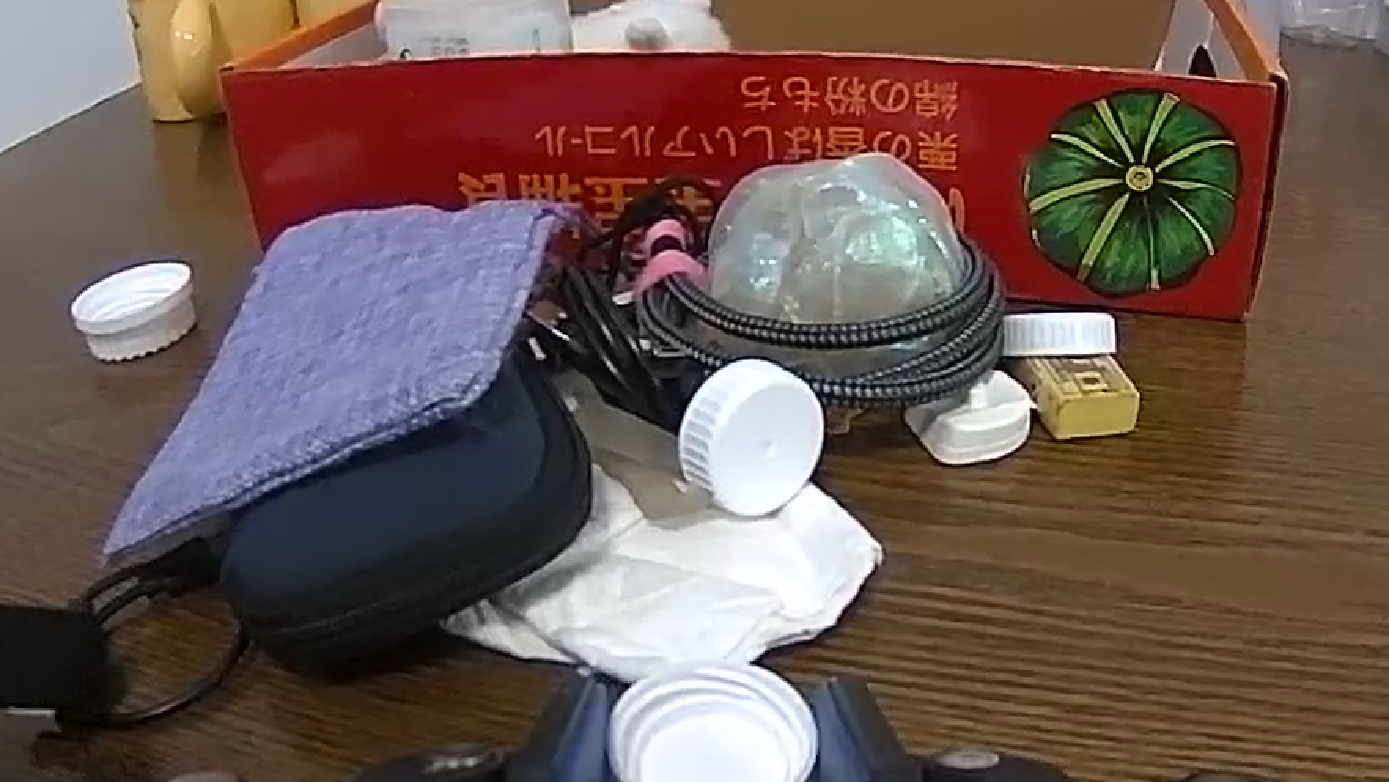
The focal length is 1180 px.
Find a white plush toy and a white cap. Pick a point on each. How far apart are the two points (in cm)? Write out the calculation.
White plush toy: pixel (652, 22), depth: about 40.9 cm
White cap: pixel (749, 441), depth: about 22.7 cm
Difference across the image: about 15.4 cm
Depth difference = 40.9 - 22.7 = 18.2 cm
Distance = sqrt(difference across the image^2 + depth difference^2) = sqrt(15.4^2 + 18.2^2) = 23.8 cm
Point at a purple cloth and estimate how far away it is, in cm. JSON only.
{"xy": [373, 321], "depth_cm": 24.6}
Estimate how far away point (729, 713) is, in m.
0.143
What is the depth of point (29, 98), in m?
1.045
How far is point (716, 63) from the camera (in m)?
0.311
